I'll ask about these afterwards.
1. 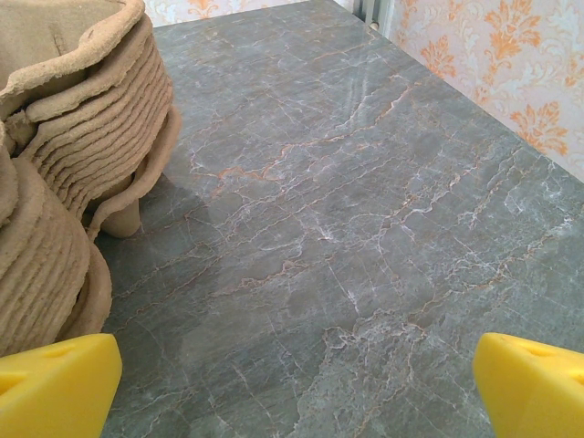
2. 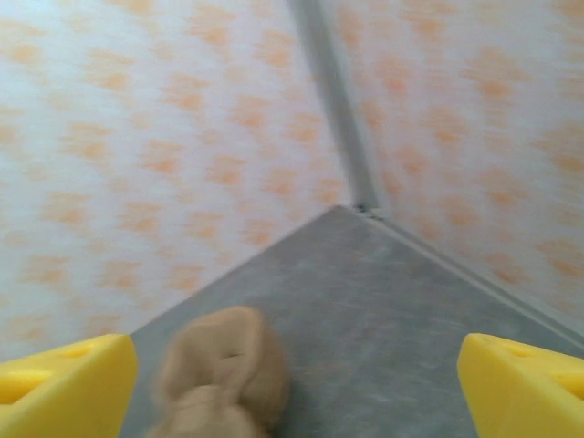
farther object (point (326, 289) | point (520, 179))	point (326, 289)
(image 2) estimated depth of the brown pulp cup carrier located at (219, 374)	37 centimeters
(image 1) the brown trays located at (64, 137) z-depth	13 centimeters
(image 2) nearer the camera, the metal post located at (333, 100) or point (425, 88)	point (425, 88)
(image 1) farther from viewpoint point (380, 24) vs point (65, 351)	point (380, 24)
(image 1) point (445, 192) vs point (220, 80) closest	point (445, 192)
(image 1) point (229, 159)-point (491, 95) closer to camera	point (229, 159)
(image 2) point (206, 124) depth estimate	51 centimeters
